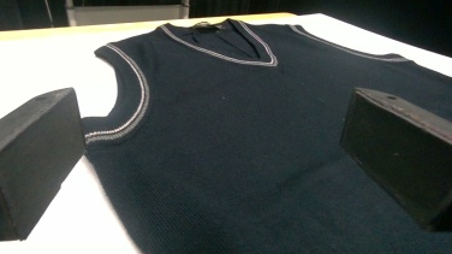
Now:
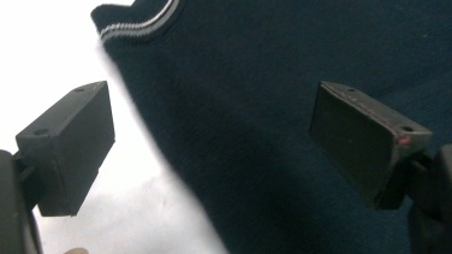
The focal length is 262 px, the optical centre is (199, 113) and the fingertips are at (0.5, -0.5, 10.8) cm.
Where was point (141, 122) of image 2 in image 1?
[114, 211]
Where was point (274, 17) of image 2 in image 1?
[223, 113]
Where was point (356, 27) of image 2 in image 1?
[289, 114]
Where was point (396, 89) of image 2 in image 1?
[325, 164]
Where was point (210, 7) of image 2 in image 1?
[172, 112]
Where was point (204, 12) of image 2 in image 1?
[167, 115]
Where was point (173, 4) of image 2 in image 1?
[141, 112]
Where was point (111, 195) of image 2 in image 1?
out of view
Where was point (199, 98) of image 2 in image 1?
[162, 186]
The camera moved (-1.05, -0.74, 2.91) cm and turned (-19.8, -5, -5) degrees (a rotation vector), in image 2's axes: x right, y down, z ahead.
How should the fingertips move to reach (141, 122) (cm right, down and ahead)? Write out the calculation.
Same point in image 1: (114, 211)
Lens distortion: small
Without the rotation = (114, 211) rotated by (19.8, 5, 5) degrees = (139, 109)
Disparity in y = 109 - 122 = -13 px
Pixels from centre = 109 - 113 = -4 px
Depth = (focal length * move down - pixels from centre * move ahead) / disparity = (262 * (-0.74) - (-4) * 2.91) / (-13) = (-193.88 - (-11.64)) / (-13) = -182.24 / (-13) = 14.0 cm
Right of the camera = (x - centre x) * depth / focal length = (141 - 199) * 14.0 / 262 = -3.1 cm
Down from the camera = (y - centre y) * depth / focal length = (122 - 113) * 14.0 / 262 = 0.5 cm
From the fingertips = (right, down, depth) - fingertips = (-3.1, 0.5, 14.0) - (0.5, -0.5, 10.8) = (-3.6, 1.0, 3.2) cm
Between the fingers? no
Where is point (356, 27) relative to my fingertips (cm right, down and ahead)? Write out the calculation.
Same point in image 1: (289, 114)
Lens distortion: small
Without the rotation = (289, 114) rotated by (19.8, 5, 5) degrees = (325, 28)
Disparity in x = 325 - 356 = -31 px
Pixels from centre = 325 - 199 = 126 px
Depth = (focal length * move right - pixels from centre * move ahead) / disparity = (262 * (-1.05) - 126 * 2.91) / (-31) = (-275.1 - 366.66) / (-31) = -641.76 / (-31) = 20.7 cm
Right of the camera = (x - centre x) * depth / focal length = (356 - 199) * 20.7 / 262 = 12.4 cm
Down from the camera = (y - centre y) * depth / focal length = (27 - 113) * 20.7 / 262 = -6.8 cm
From the fingertips = (right, down, depth) - fingertips = (12.4, -6.8, 20.7) - (0.5, -0.5, 10.8) = (11.9, -6.3, 9.9) cm
Between the fingers? no
